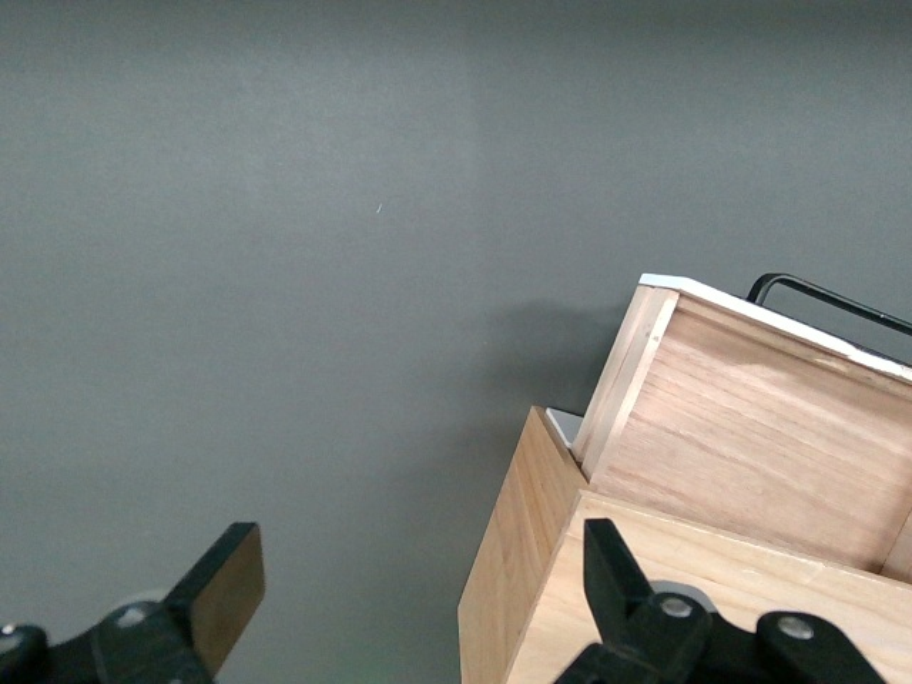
1. Is the handle inside 6.2 inches of the manipulator's finger tips? Reply YES or NO.
NO.
